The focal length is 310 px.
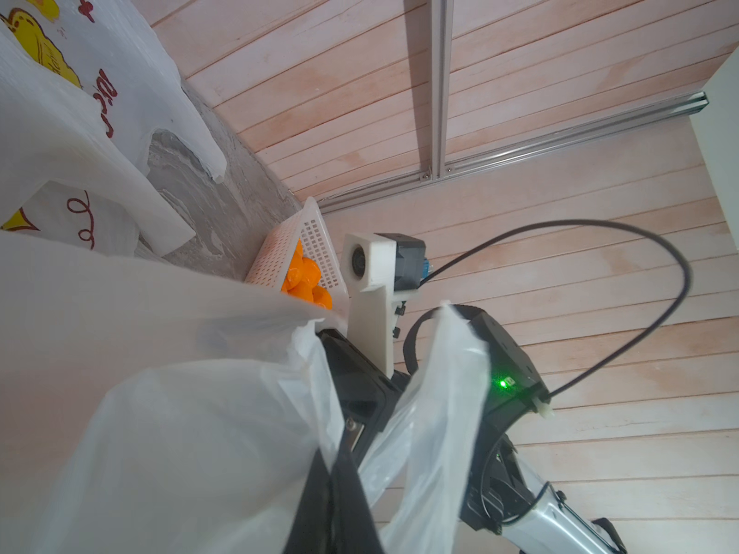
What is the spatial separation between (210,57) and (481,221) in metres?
0.670

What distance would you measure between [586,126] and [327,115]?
2.033 feet

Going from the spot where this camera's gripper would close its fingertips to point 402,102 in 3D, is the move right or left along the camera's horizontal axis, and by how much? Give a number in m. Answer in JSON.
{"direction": "right", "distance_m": 0.070}

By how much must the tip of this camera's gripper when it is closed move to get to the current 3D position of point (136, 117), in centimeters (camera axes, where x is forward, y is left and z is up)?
(21.7, 24.0, 21.3)

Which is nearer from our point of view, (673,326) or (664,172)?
(673,326)

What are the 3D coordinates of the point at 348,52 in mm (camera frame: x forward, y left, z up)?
(505, 37, 338)

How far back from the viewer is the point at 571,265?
782mm

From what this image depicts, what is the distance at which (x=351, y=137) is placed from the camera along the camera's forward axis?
684mm

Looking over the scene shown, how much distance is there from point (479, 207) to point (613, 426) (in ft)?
1.764

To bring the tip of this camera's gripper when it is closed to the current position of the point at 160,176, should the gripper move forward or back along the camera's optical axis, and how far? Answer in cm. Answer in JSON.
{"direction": "forward", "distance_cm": 25.5}

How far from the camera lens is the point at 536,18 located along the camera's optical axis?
53.4cm

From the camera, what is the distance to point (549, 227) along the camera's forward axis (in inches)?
31.63

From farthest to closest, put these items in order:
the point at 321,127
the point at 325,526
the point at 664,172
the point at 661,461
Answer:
1. the point at 664,172
2. the point at 661,461
3. the point at 321,127
4. the point at 325,526

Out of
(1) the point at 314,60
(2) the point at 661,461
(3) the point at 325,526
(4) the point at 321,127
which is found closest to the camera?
(3) the point at 325,526

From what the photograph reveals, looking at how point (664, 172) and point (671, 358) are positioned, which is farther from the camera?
point (664, 172)

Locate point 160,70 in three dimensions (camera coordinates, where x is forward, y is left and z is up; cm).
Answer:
(34.1, 24.4, 22.5)

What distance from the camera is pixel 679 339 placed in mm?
725

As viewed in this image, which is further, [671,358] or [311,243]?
[671,358]

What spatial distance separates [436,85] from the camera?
56.4 centimetres

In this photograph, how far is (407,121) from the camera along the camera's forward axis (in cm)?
68.2

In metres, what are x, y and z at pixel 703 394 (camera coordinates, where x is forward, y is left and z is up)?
(0.703, -0.671, -0.224)

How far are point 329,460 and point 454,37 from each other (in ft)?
2.045

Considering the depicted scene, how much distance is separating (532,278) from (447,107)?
0.425 meters

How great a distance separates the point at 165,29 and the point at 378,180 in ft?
1.807

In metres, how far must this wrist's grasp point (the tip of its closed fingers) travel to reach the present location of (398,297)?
0.099

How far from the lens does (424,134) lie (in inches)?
28.74

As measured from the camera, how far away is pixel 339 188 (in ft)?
2.789
